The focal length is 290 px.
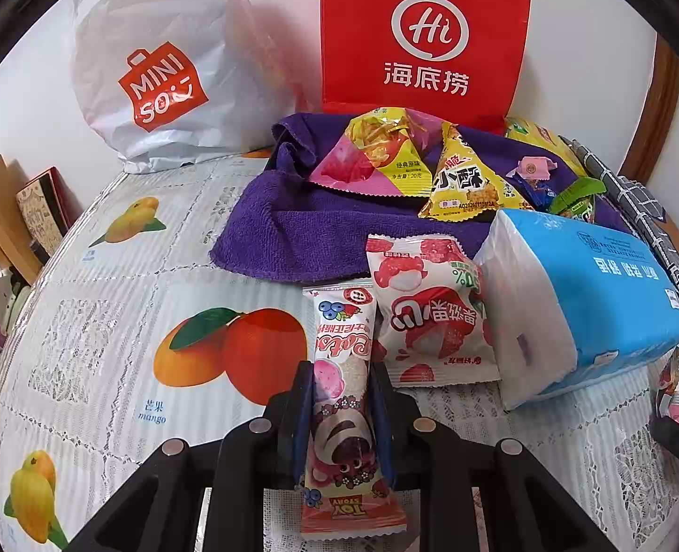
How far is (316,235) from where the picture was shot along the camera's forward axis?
0.141 metres

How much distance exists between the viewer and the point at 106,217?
0.723ft

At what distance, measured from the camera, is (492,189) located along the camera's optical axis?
14.0 cm

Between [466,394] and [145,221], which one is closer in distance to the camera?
[466,394]

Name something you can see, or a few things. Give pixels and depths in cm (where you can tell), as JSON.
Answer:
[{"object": "white strawberry snack packet", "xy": [433, 322], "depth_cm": 11.8}, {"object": "red paper bag", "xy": [423, 42]}, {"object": "blue tissue pack", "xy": [590, 296]}, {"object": "white Miniso bag", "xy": [158, 75]}, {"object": "purple towel", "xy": [299, 226], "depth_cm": 14.1}]

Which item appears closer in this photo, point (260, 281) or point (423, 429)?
point (423, 429)

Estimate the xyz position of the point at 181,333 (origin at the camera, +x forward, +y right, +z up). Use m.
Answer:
(0.137, -0.085, -0.029)

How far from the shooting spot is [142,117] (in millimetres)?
224

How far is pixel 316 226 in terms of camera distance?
0.142 m

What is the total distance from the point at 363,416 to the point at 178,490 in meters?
0.067

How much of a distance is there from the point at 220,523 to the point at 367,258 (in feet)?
0.414

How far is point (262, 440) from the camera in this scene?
0.218 feet

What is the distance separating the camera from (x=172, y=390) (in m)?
0.115

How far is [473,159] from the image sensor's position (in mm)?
147

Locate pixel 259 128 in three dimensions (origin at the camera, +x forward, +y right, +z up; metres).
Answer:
(0.278, -0.087, 0.162)

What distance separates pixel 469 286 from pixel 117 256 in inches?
9.54

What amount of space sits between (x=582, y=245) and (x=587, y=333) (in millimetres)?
52

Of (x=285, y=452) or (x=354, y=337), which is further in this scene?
(x=354, y=337)
